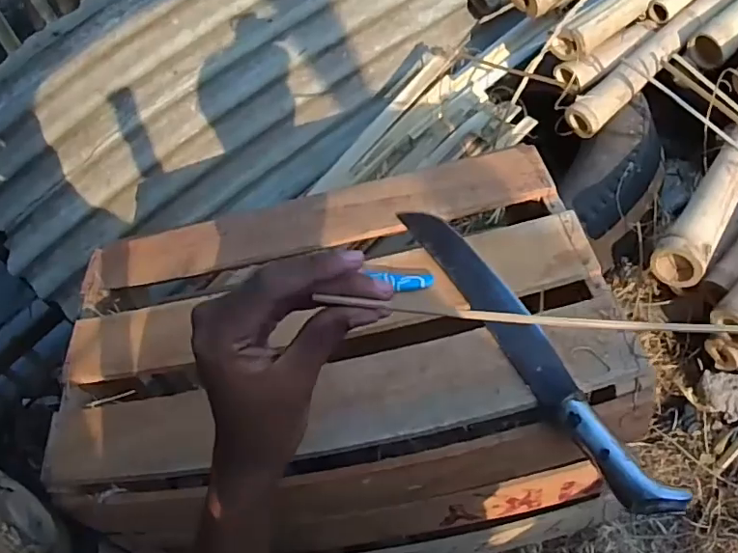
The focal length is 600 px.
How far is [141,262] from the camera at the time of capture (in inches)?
27.31

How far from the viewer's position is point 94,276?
699 millimetres

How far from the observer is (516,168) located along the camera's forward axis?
0.639m

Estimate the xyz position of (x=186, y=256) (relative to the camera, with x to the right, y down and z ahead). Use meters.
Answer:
(-0.215, -0.018, 0.674)

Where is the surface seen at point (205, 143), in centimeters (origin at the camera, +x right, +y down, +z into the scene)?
(-31.8, -24.0, 108.4)

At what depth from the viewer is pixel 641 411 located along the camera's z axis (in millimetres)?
455

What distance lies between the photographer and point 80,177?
98.6 cm

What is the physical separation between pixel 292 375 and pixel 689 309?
729 millimetres

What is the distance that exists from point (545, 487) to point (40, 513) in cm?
48.7

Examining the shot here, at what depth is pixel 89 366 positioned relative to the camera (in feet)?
1.982

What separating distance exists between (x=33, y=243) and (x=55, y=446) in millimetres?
594

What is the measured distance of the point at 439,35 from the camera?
46.34 inches

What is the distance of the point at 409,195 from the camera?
0.660 meters

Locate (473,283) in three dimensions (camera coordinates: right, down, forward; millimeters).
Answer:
(96, 7, 547)

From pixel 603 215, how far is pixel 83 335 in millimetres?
722

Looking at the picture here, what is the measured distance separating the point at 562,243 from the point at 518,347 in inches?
5.03

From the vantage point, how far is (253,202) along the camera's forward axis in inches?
46.02
